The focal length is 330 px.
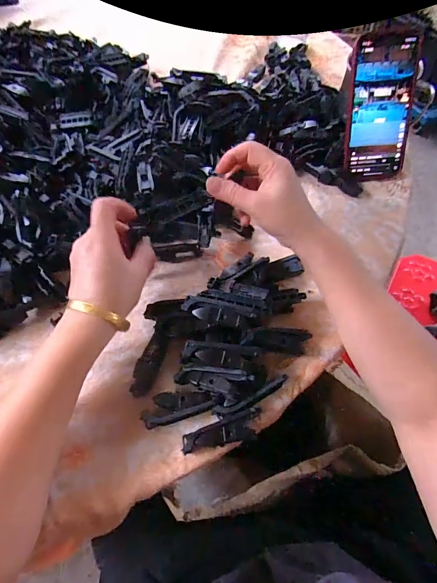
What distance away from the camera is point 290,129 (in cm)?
44.9

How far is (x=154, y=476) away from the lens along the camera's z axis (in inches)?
10.94

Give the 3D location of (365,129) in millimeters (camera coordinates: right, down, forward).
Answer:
(184, -202, 407)

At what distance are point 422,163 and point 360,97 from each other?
1077 mm

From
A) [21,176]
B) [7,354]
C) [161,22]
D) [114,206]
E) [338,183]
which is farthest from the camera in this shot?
[161,22]

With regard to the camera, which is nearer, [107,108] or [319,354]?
[319,354]

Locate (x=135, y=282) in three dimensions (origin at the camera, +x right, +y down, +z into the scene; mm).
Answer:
(-75, -8, 295)

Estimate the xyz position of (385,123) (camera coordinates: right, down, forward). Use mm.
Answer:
(207, -208, 402)

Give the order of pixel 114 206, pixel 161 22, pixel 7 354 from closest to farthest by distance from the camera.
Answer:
1. pixel 114 206
2. pixel 7 354
3. pixel 161 22

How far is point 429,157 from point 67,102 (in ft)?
4.232

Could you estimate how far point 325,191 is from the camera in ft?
1.402

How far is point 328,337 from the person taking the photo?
0.335 meters

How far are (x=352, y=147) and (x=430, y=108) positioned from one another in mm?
1085

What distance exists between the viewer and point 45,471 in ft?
0.828

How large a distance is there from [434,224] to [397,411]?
1046 mm

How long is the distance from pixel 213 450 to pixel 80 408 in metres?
0.131

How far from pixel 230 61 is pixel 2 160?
1.345 feet

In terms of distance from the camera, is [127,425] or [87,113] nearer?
[127,425]

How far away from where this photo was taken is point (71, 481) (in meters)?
0.276

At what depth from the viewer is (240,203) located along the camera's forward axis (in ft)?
1.016

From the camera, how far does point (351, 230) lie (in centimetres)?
39.8

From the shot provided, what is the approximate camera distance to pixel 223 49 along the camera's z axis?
0.590 metres

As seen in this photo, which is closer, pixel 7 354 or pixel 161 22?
pixel 7 354
